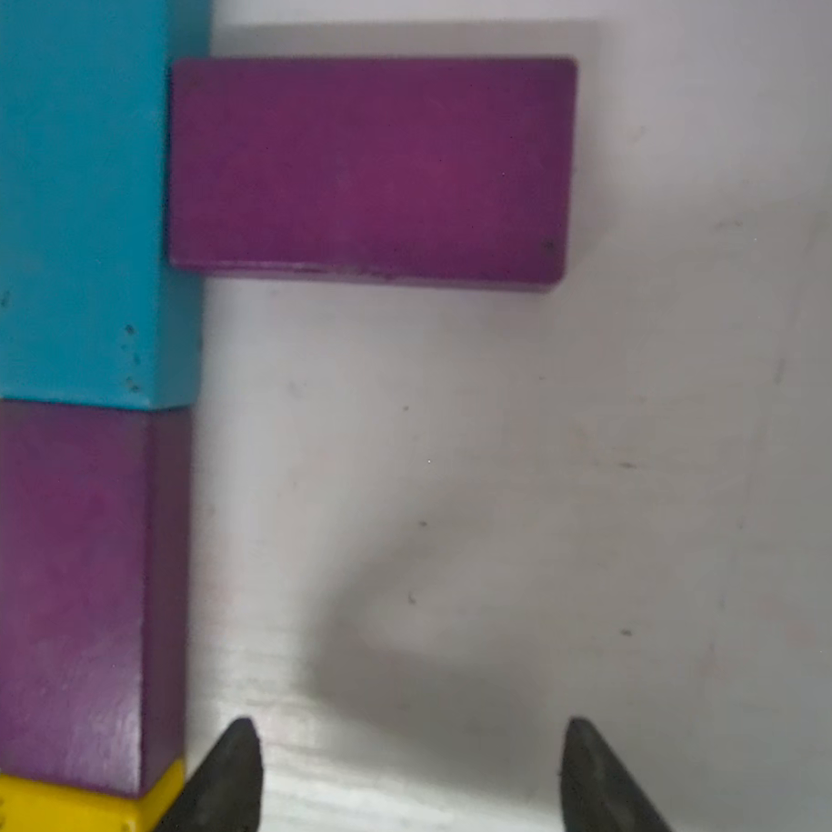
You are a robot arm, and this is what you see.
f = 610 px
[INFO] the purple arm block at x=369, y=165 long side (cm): 5.9
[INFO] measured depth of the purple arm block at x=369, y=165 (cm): 8.7
